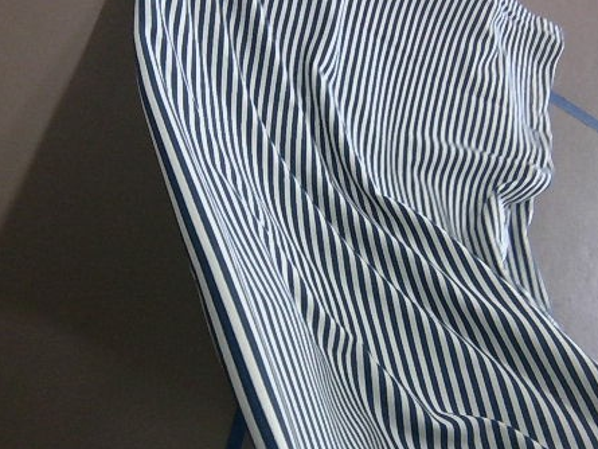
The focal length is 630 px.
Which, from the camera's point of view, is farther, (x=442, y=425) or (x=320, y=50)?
(x=320, y=50)

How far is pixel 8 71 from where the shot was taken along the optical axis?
1.124ft

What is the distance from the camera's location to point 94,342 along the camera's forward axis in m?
0.34

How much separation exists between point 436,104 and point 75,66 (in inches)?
10.97

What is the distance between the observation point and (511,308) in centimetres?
45.8

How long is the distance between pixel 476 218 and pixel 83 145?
293 mm

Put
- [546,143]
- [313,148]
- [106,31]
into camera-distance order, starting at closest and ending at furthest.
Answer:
[106,31], [313,148], [546,143]

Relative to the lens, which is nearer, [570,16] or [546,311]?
[546,311]

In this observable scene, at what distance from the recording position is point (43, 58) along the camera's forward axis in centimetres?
35.1

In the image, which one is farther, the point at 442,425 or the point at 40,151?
the point at 442,425

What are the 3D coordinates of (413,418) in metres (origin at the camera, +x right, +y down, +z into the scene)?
(0.071, 0.121, 0.387)

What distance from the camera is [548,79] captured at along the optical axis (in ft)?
1.75

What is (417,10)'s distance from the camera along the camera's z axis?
0.53 m

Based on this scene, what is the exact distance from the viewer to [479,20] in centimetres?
54.5

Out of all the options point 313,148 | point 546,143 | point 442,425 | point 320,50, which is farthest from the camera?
point 546,143

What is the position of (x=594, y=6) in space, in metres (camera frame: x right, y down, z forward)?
(0.275, -0.203, 0.606)

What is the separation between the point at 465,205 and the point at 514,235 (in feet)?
0.19

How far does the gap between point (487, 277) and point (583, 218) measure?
138mm

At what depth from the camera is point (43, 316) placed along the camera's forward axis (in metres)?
0.33

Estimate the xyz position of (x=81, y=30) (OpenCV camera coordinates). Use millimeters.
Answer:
(-125, -112, 362)

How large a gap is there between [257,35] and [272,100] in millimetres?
46

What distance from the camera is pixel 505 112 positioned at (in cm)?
53.6

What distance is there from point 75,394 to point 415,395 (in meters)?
0.21
